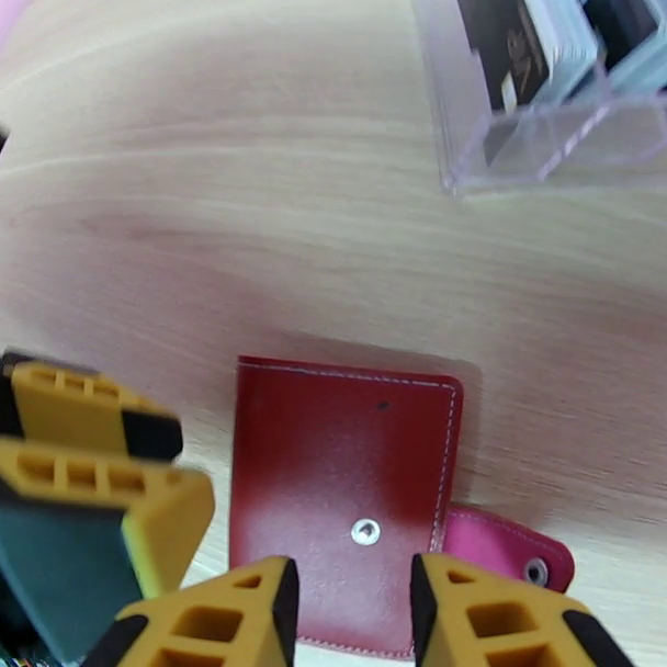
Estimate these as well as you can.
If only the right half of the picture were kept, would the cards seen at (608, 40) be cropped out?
no
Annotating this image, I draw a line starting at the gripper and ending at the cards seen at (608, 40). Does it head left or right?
right
